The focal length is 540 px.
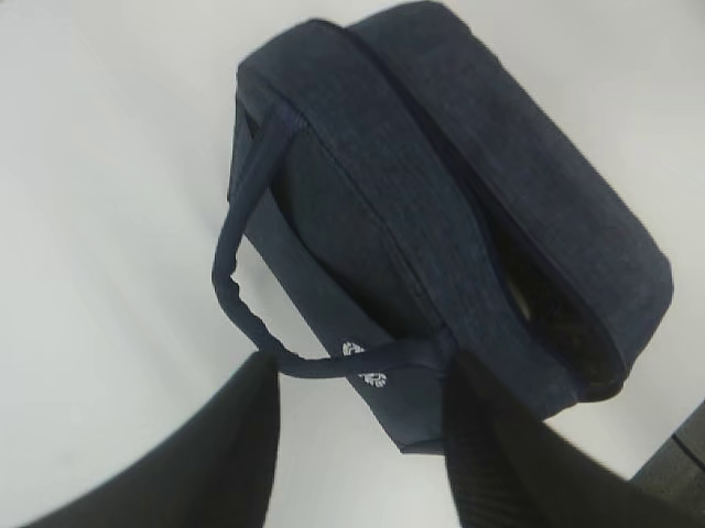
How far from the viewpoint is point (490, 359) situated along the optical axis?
0.663 feet

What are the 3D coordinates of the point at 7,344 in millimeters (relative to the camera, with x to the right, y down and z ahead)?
(-222, 63, 352)

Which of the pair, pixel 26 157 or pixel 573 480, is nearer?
pixel 573 480

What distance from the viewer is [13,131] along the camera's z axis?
1.230 feet

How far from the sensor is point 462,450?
104 mm

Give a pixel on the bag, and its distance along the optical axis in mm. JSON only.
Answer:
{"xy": [441, 198], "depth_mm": 207}

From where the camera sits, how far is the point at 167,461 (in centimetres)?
7.7

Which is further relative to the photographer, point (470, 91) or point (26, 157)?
point (26, 157)

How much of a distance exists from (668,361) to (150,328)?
38.4cm

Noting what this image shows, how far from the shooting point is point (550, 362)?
0.208 metres

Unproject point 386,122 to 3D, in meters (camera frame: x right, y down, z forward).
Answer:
(0.013, -0.048, 0.209)

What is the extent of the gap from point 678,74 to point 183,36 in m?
0.409

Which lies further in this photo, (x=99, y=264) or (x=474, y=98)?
(x=99, y=264)

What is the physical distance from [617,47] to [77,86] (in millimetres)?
429

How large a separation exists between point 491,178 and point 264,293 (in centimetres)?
21.0

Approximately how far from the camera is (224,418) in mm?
89

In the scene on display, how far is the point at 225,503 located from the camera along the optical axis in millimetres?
78

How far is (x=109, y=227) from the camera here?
37.3cm
